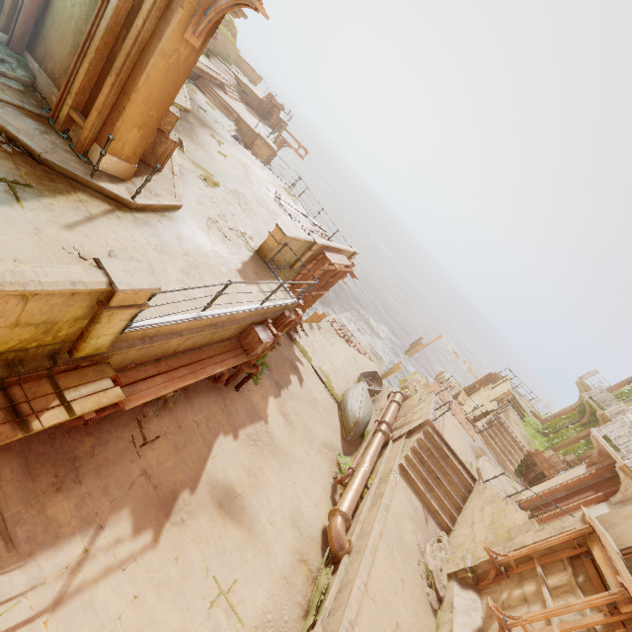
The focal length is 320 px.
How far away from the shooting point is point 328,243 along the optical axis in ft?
43.6

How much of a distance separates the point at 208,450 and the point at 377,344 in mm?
30054

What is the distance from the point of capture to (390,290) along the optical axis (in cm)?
6912

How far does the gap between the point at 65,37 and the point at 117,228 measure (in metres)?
4.23

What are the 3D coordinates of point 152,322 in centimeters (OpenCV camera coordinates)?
(-273, 11, 527)

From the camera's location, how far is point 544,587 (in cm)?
766

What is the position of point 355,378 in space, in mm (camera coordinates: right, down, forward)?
(2648, 4257, 21453)

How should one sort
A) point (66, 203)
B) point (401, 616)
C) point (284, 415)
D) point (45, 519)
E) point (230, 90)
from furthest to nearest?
1. point (230, 90)
2. point (284, 415)
3. point (401, 616)
4. point (66, 203)
5. point (45, 519)

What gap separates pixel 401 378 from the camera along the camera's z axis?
113 ft

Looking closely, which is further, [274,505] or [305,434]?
[305,434]

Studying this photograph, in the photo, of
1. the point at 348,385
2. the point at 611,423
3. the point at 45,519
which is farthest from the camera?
the point at 348,385

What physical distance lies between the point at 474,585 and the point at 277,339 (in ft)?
29.6

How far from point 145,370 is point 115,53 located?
19.7 feet

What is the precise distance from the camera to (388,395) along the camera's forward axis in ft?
62.8

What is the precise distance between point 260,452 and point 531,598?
7.71 meters

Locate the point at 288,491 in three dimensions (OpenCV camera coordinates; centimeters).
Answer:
(-82, 528, 952)

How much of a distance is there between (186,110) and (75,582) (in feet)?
56.4

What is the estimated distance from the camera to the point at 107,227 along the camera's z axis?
602 centimetres

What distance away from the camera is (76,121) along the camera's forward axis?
20.8ft

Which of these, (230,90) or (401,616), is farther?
(230,90)

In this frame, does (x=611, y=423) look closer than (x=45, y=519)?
No

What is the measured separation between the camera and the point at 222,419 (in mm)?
8867

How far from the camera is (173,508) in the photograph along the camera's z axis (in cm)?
637
